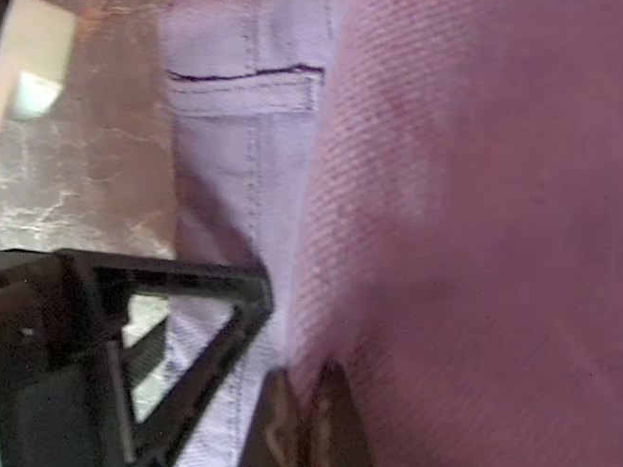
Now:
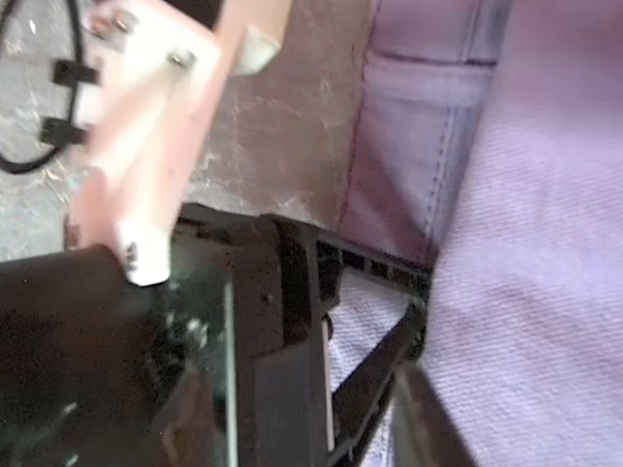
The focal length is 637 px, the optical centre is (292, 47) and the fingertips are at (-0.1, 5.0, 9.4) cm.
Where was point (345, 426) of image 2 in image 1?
[152, 434]
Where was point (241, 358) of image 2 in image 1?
out of view
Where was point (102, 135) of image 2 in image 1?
out of view
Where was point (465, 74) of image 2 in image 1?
[257, 84]
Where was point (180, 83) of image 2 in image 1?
out of view
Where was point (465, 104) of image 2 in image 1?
[265, 111]
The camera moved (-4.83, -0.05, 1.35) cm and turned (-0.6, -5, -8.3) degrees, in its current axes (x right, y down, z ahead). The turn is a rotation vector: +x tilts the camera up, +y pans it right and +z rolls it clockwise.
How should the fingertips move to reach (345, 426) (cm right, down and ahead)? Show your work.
Same point in image 1: (152, 434)
Lens distortion: small
Corrected for the turn = (152, 434) rotated by (0.6, 5, 8.3) degrees = (158, 398)
Disparity in x = 158 - 345 = -187 px
Pixels from centre = 158 - 292 = -134 px
Depth = (focal length * move right - pixels from centre * move ahead) / disparity = (637 * (-4.83) - (-134) * 1.35) / (-187) = (-3076.71 - (-180.9)) / (-187) = -2895.81 / (-187) = 15.5 cm
Right of the camera ≈ 1.3 cm
Down from the camera ≈ 8.6 cm
From the fingertips = (right, down, depth) - fingertips = (1.3, 8.6, 15.5) - (-0.1, 5.0, 9.4) = (1.4, 3.6, 6.1) cm
Is that point where the fingertips would close? no
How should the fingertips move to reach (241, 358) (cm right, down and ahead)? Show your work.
Same point in image 1: out of view, so can't triangulate
Estimated depth ≈ 13.5 cm
Right of the camera ≈ -1.1 cm
Down from the camera ≈ 6.2 cm
From the fingertips = (right, down, depth) - fingertips = (-1.1, 6.2, 13.5) - (-0.1, 5.0, 9.4) = (-1.0, 1.2, 4.1) cm
Is that point where the fingertips would close? no
